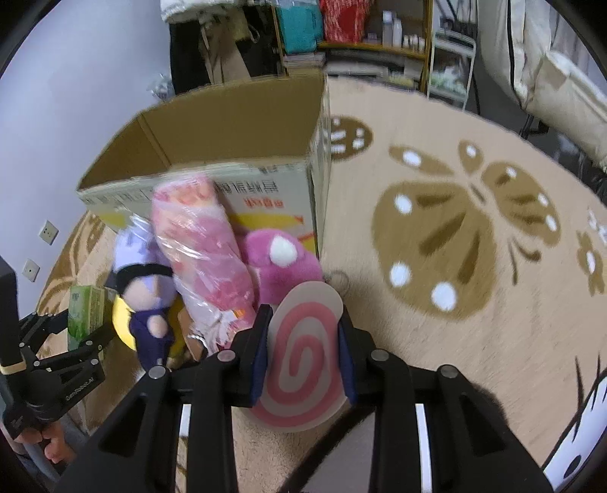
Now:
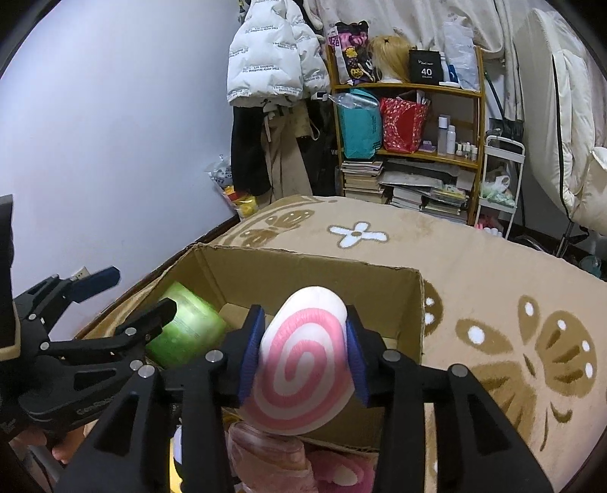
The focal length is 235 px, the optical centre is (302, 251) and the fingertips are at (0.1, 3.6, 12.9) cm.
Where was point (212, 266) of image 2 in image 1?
[153, 128]
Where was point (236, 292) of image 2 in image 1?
[177, 148]
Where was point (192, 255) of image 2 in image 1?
[135, 122]
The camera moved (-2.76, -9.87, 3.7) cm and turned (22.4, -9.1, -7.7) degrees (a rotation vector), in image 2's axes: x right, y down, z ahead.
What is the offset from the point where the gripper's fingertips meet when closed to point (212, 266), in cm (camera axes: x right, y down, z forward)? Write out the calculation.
In image 1: (153, 128)
Lens distortion: too large to triangulate
Depth by eye ≈ 27.3 cm
Right of the camera ≈ -11.1 cm
Down from the camera ≈ 1.8 cm
From the fingertips = (right, down, depth) - fingertips = (-11.1, 1.8, 27.3) - (0.1, 3.6, 12.9) = (-11.2, -1.8, 14.4) cm
Is that point where the fingertips would close? no
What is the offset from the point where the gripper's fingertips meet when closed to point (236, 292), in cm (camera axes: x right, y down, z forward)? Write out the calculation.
In image 1: (177, 148)
Lens distortion: too large to triangulate
Depth by eye ≈ 29.4 cm
Right of the camera ≈ -8.6 cm
Down from the camera ≈ 5.4 cm
From the fingertips = (right, down, depth) - fingertips = (-8.6, 5.4, 29.4) - (0.1, 3.6, 12.9) = (-8.7, 1.8, 16.5) cm
Is that point where the fingertips would close? no
